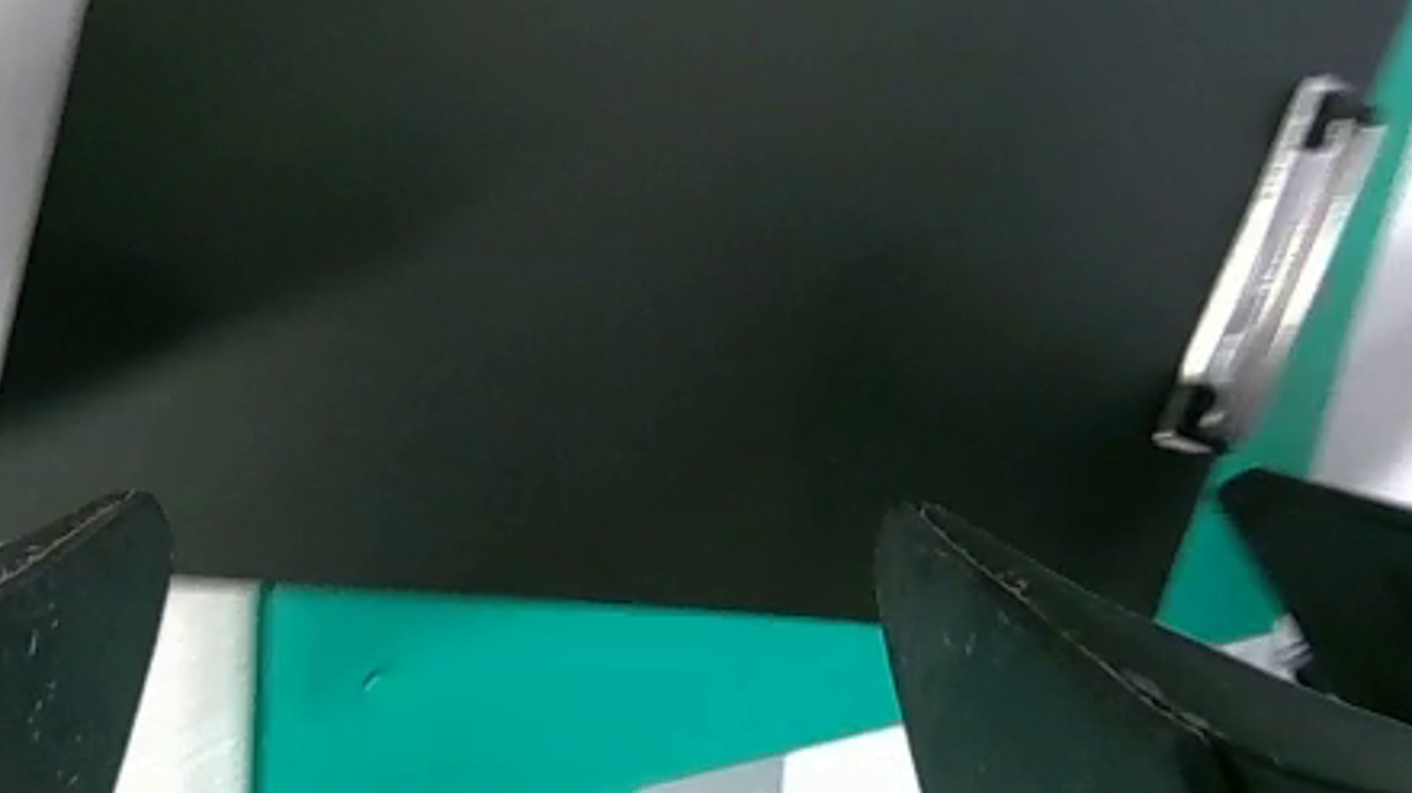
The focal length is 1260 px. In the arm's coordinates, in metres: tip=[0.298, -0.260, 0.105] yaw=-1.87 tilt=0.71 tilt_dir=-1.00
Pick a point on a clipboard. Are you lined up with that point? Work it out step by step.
Clipboard: pixel (710, 104)
Where the gripper would land, going straight down: (309, 330)
Error right in the image ≈ 0.080 m
Error up in the image ≈ 0.034 m
Image right, in the arm's axes = (cos(yaw), sin(yaw)) = (cos(-1.87), sin(-1.87)) = (-0.295, -0.956)
Image up, in the arm's axes = (-sin(yaw), cos(yaw)) = (0.956, -0.295)
Move = error right × image right + error up × image up = 0.080 × (-0.295, -0.956) + 0.034 × (0.956, -0.295) = (0.009, -0.087) m
Target = tip + move = (0.298, -0.260) + (0.009, -0.087) = (0.307, -0.347) m
Distance to move = √(0.009² + (-0.087)²) = 0.087 m
Lined up (within 0.02 m)? 0.087 ≥ 0.02, so no
